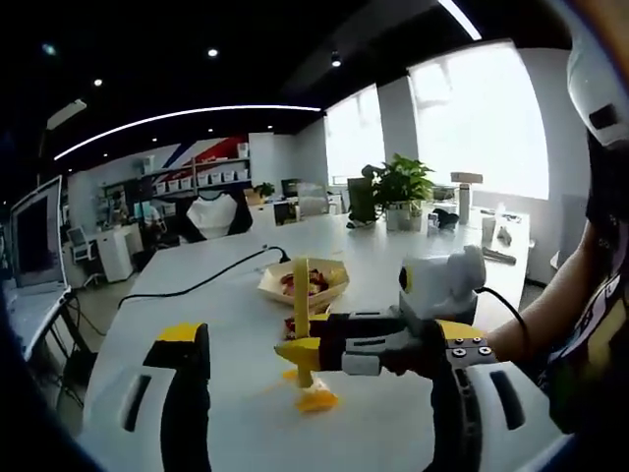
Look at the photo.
[INFO] sensor-to-point at (336, 71) distance: 2.54 m
[INFO] farther one between the point at (253, 162) and the point at (209, 293): the point at (253, 162)
[INFO] the point at (400, 173) depth from viewpoint: 0.91 m
[INFO] farther from camera (the point at (175, 156) vs the point at (267, 286)): the point at (175, 156)
[INFO] the point at (191, 175) distance to camera: 4.06 m
[INFO] est. distance the point at (267, 286) to the point at (175, 156): 5.29 m
